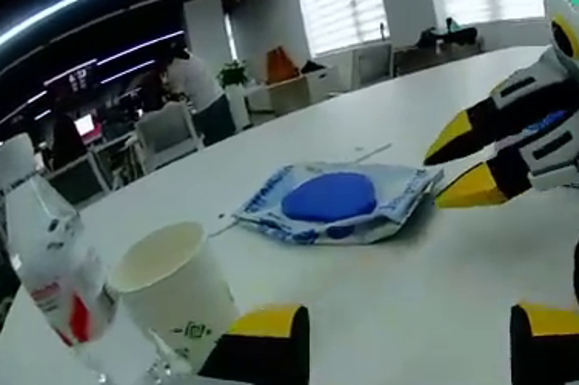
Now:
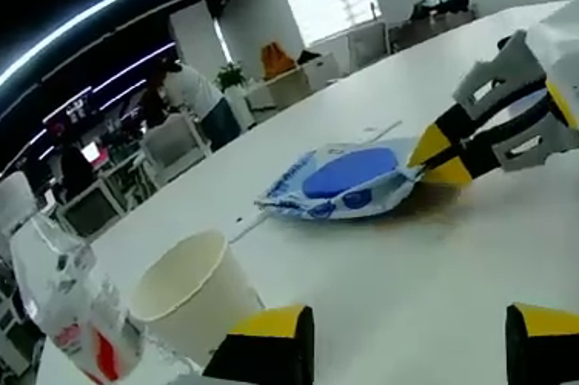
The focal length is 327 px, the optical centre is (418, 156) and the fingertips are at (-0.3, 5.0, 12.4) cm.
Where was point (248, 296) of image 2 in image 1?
[221, 288]
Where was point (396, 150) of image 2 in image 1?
[374, 177]
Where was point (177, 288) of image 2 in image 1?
[155, 268]
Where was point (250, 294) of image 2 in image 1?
[223, 287]
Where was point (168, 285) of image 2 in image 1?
[147, 264]
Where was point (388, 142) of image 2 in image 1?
[369, 167]
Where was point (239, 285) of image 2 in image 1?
[214, 276]
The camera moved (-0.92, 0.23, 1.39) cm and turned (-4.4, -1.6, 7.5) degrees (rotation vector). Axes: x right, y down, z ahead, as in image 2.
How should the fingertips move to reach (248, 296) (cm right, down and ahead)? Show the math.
Match in image 1: (221, 288)
Lens distortion: too large to triangulate
Depth ≈ 14.2 cm
Right of the camera ≈ -8.9 cm
Down from the camera ≈ 7.3 cm
From the fingertips = (right, down, depth) − fingertips = (-8.9, 7.3, 14.2) − (-0.3, 5.0, 12.4) = (-8.6, 2.3, 1.8) cm
Between the fingers? no
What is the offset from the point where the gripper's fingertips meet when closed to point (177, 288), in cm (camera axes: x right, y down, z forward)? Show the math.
Match in image 1: (155, 268)
Lens distortion: too large to triangulate
Depth ≈ 13.8 cm
Right of the camera ≈ -13.9 cm
Down from the camera ≈ 7.6 cm
From the fingertips = (right, down, depth) − fingertips = (-13.9, 7.6, 13.8) − (-0.3, 5.0, 12.4) = (-13.6, 2.6, 1.4) cm
Between the fingers? no
